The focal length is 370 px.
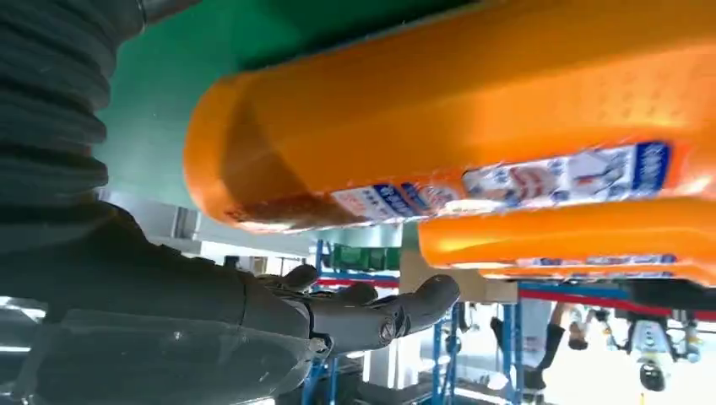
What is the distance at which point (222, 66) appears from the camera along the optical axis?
0.17 metres

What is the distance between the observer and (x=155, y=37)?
0.15 meters

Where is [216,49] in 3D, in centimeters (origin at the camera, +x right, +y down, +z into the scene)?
(-6.1, -6.7, 15.6)

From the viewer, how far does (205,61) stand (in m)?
0.17

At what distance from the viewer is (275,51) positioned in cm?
15.5

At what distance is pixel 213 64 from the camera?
169mm

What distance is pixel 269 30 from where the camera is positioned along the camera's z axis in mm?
142

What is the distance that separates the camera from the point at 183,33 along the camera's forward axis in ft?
0.48

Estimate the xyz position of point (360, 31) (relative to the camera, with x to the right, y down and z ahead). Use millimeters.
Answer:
(1, -66, 138)

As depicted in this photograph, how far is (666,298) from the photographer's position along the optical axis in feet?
2.25

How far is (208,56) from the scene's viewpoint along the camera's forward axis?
0.534 ft
